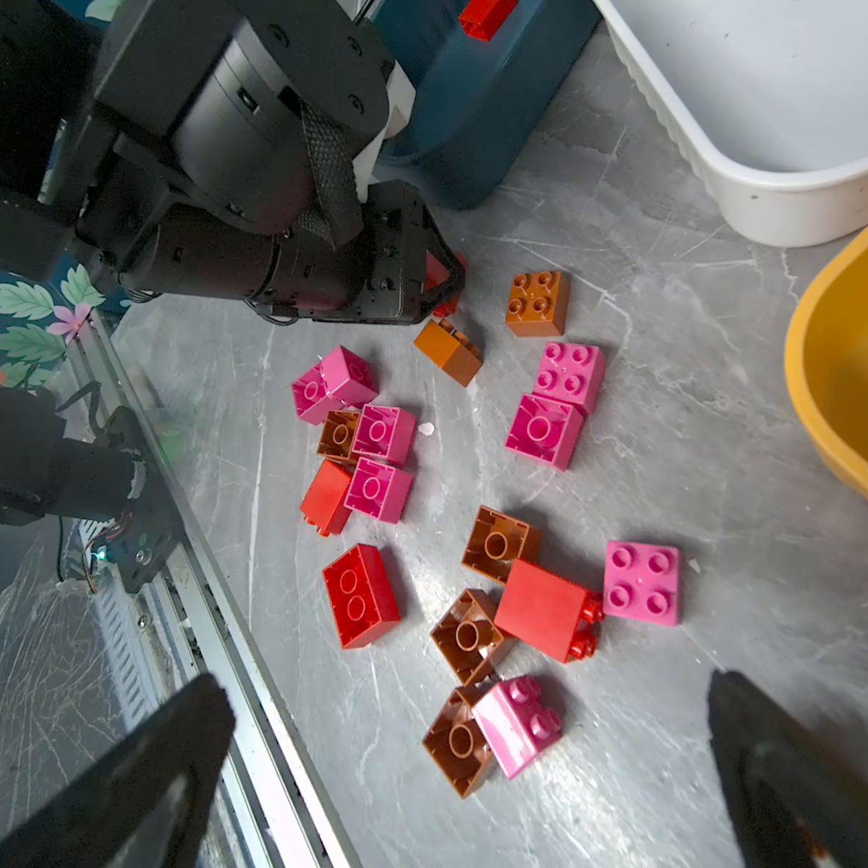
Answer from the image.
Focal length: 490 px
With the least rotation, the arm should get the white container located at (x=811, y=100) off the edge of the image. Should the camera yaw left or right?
left
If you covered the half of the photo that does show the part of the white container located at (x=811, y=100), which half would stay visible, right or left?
left
